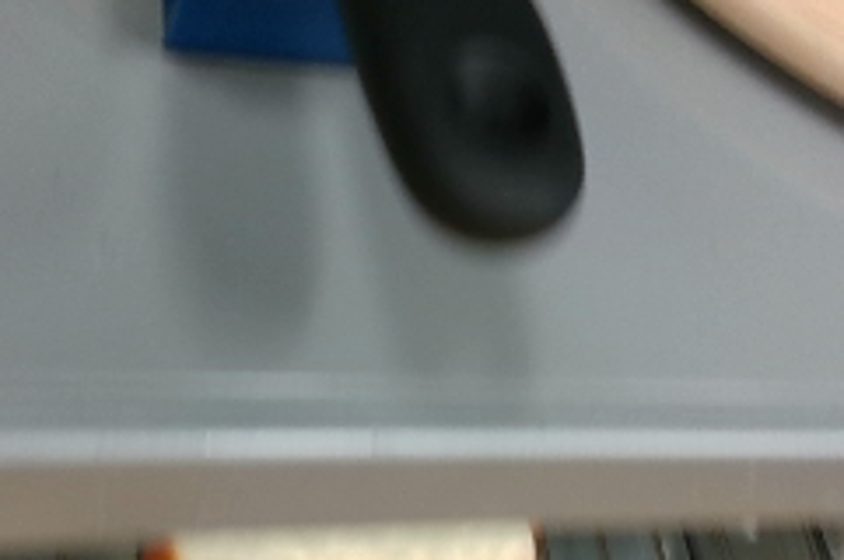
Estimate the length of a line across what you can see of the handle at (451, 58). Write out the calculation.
True span ≈ 2.3 cm
Endpoints: (364, 88), (543, 28)
Apparent span = √((543 − 364)² + (88 − 28)²) = 189 px
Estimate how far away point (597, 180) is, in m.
0.205
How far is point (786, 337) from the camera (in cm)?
20.0
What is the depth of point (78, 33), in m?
0.186
